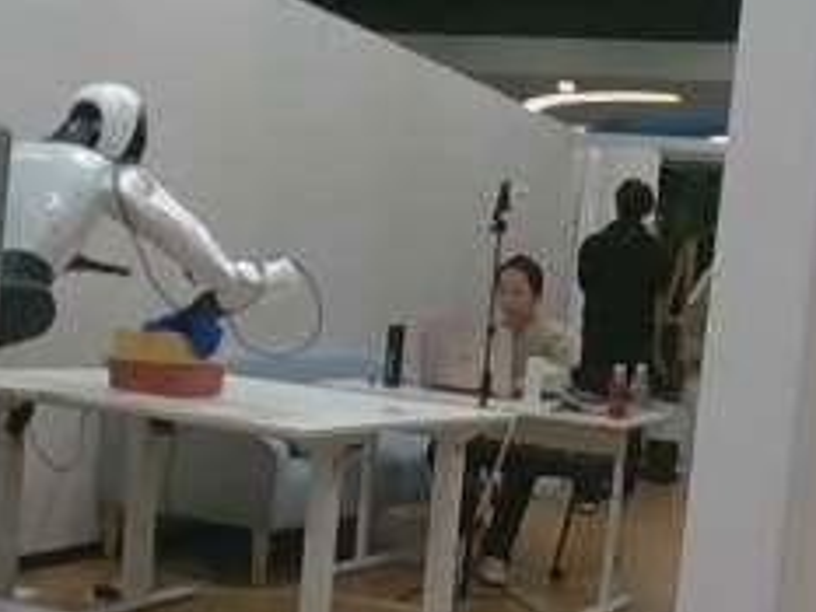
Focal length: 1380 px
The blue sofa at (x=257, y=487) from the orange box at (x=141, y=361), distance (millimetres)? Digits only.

1271

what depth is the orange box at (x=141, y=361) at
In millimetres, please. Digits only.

3229

